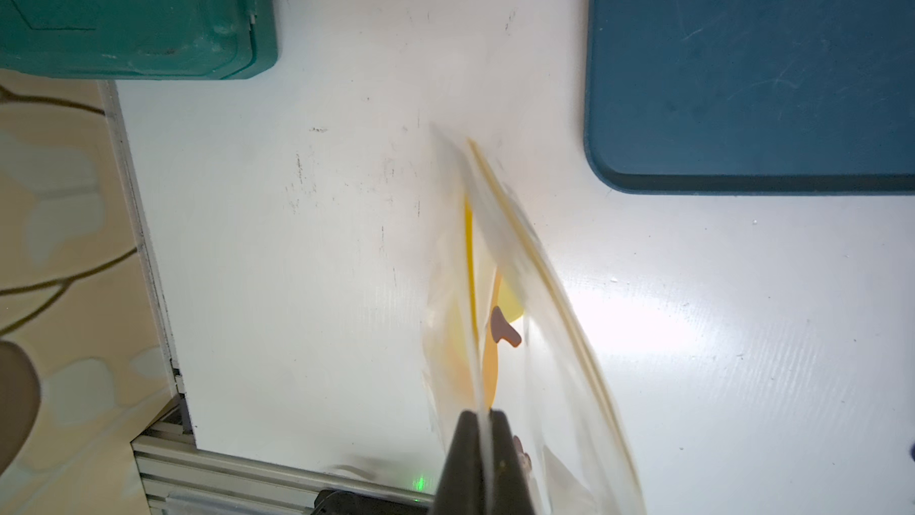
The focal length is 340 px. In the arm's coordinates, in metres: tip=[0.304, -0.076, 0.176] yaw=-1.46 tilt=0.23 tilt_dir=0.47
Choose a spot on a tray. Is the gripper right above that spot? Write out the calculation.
Tray: at (761, 92)
Spot straight below the gripper: (502, 249)
Offset right in the picture: about 0.155 m
Offset up in the picture: about 0.098 m
Picture right, in the arm's axes = (cos(yaw), sin(yaw)) = (cos(-1.46), sin(-1.46)) = (0.111, -0.994)
Picture up, in the arm's axes = (-sin(yaw), cos(yaw)) = (0.994, 0.111)
Move = offset right * picture right + offset up * picture up = 0.155 * (0.111, -0.994) + 0.098 * (0.994, 0.111) = (0.115, -0.143) m
Target = tip + move = (0.304, -0.076) + (0.115, -0.143) = (0.419, -0.219) m
Distance to move = sqrt(0.115^2 + (-0.143)^2) = 0.184 m
Lined up (within 0.02 m)? 0.184 >= 0.02, so no
